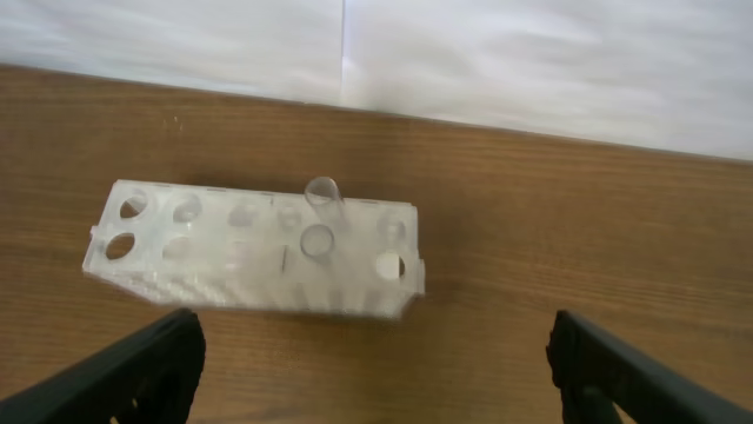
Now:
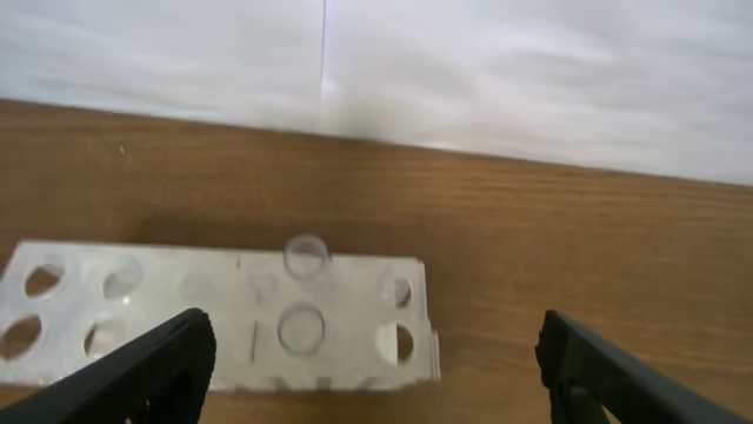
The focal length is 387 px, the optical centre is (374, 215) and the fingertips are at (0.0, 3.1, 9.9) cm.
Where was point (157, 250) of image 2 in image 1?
[211, 190]
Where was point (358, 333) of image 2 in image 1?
[362, 256]
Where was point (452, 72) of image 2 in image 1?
[455, 52]
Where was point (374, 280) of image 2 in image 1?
[376, 218]
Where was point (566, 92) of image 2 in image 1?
[557, 70]
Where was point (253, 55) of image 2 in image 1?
[284, 38]
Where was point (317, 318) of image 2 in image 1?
[328, 233]
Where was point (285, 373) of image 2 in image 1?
[305, 282]
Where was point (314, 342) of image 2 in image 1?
[327, 248]
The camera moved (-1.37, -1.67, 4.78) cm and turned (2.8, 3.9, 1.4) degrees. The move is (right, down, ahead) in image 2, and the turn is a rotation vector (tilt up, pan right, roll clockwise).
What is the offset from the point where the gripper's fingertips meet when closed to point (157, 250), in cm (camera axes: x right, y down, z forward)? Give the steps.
In image 1: (211, 190)
Lens distortion: small
With the camera's turn undone = (211, 190) rotated by (-2.8, -3.9, -1.4) degrees = (179, 213)
Disparity in y = 213 - 250 = -37 px
Pixels from centre = 213 - 215 = -2 px
Depth = (focal length * move down - pixels from centre * move ahead) / disparity = (387 * (-1.67) - (-2) * 4.78) / (-37) = (-646.29 - (-9.56)) / (-37) = -636.73 / (-37) = 17.2 cm
Right of the camera ~ -9.8 cm
Down from the camera ~ 1.5 cm
From the fingertips = (right, down, depth) - fingertips = (-9.8, 1.5, 17.2) - (0.0, 3.1, 9.9) = (-9.8, -1.6, 7.3) cm
Between the fingers? no
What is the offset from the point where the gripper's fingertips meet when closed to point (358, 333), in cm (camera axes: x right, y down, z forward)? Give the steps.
In image 1: (362, 256)
Lens distortion: small
With the camera's turn undone = (362, 256) rotated by (-2.8, -3.9, -1.4) degrees = (337, 276)
Disparity in y = 276 - 333 = -57 px
Pixels from centre = 276 - 215 = 61 px
Depth = (focal length * move down - pixels from centre * move ahead) / disparity = (387 * (-1.67) - 61 * 4.78) / (-57) = (-646.29 - 291.58) / (-57) = -937.87 / (-57) = 16.5 cm
Right of the camera = (x - centre x) * depth / focal length = (358 - 374) * 16.5 / 387 = -0.7 cm
Down from the camera = (y - centre y) * depth / focal length = (333 - 215) * 16.5 / 387 = 5.0 cm
From the fingertips = (right, down, depth) - fingertips = (-0.7, 5.0, 16.5) - (0.0, 3.1, 9.9) = (-0.7, 1.9, 6.6) cm
Between the fingers? no
